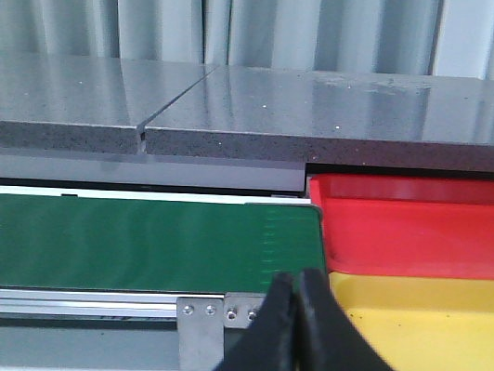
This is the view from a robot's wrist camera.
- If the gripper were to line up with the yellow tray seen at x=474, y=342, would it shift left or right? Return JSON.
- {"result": "right"}
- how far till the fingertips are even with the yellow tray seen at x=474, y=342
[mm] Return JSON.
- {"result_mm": 219}
